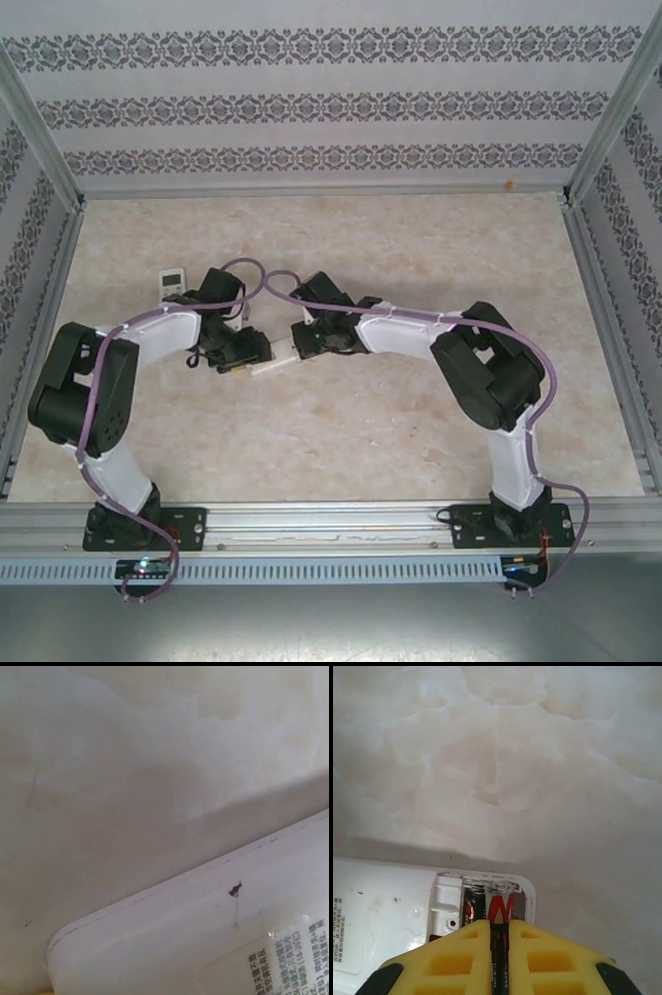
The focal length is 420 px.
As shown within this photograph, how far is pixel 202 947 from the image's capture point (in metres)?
0.079

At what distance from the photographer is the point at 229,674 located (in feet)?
0.274

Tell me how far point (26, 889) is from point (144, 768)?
33 mm

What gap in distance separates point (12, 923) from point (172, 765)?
4.4cm

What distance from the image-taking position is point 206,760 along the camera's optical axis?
8.7cm

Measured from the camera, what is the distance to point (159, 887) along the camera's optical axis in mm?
89

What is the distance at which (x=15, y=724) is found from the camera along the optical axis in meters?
0.072

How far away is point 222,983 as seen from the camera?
0.082 metres

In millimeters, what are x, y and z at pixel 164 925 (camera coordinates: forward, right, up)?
(78, 0, -18)

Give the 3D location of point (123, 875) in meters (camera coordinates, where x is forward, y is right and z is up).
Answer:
(0.087, -0.009, -0.009)

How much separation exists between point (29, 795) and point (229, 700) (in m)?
0.043

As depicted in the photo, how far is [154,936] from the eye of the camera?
0.077m

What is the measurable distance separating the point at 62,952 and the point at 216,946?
30mm

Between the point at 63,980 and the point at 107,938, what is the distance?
1.1cm

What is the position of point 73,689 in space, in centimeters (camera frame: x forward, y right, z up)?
(7.4, -1.6, 2.4)

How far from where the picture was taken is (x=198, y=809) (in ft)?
0.292

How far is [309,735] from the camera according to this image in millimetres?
94

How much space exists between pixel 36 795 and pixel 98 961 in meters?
0.032
